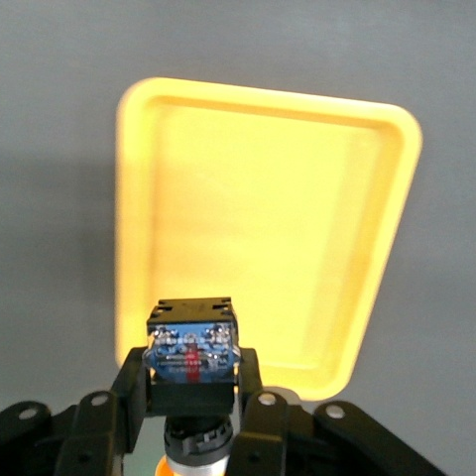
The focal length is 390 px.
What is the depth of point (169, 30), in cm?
33.4
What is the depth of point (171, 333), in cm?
14.5
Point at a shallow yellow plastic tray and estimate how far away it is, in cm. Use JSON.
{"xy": [261, 197], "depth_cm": 38.6}
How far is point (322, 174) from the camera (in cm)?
37.5
